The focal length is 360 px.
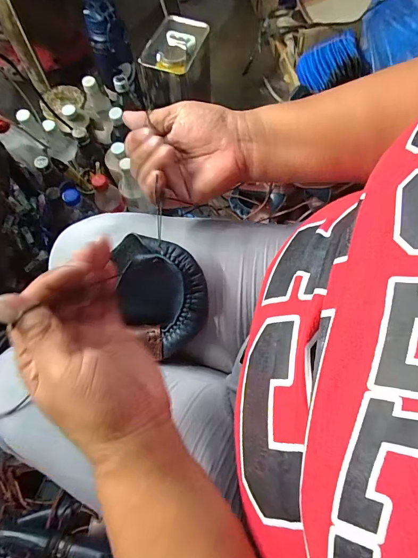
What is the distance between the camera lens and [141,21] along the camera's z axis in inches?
52.35

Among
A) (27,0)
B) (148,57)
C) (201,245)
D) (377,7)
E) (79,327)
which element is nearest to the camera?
(79,327)

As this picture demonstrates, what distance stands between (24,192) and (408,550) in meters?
0.905

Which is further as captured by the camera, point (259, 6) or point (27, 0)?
point (259, 6)

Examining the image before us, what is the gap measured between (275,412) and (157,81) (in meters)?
0.806

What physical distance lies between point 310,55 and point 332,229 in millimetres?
630

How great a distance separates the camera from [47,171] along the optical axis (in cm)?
72.6

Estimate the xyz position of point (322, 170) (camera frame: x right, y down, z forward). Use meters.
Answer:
(0.099, -0.095, 0.316)

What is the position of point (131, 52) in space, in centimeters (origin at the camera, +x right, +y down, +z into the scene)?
(-17.4, -50.3, 80.2)

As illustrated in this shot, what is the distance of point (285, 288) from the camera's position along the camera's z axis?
23.4 cm

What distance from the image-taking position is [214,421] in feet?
0.998

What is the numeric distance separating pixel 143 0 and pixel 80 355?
4.865 ft

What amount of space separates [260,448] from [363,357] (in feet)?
0.310

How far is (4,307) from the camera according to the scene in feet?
0.645

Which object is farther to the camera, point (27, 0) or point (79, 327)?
point (27, 0)

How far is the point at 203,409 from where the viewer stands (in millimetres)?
310

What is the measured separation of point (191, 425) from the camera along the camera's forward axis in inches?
11.64

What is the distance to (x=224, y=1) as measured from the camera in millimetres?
1163

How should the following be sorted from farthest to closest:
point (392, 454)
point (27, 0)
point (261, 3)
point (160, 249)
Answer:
point (261, 3) > point (27, 0) > point (160, 249) > point (392, 454)

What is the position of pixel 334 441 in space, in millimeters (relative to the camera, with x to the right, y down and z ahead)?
(49, 63, 140)

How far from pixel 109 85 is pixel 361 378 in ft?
3.021

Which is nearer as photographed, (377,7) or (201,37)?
(377,7)

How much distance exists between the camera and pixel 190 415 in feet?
0.991
